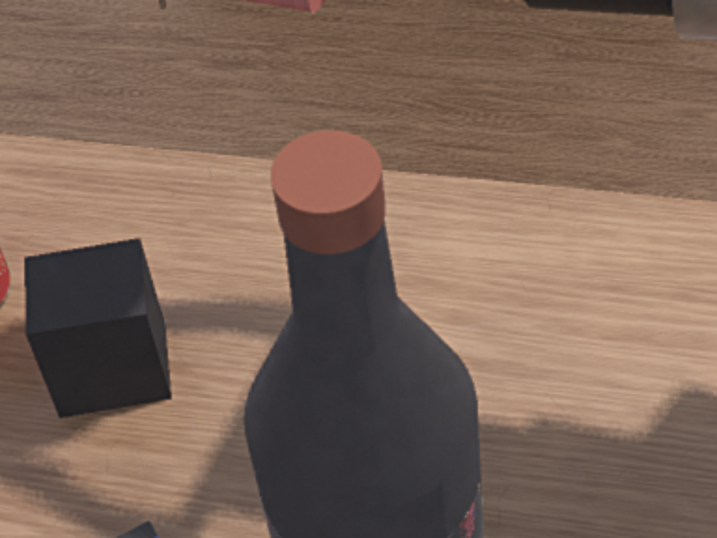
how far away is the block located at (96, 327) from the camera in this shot 703 mm
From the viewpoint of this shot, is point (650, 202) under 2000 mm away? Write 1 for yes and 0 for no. 1
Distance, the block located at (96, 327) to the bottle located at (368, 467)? 251 mm
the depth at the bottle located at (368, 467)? 485 mm
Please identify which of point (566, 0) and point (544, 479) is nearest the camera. point (566, 0)
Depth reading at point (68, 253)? 727 mm
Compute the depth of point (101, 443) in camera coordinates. 740 mm
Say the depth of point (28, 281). 718 mm
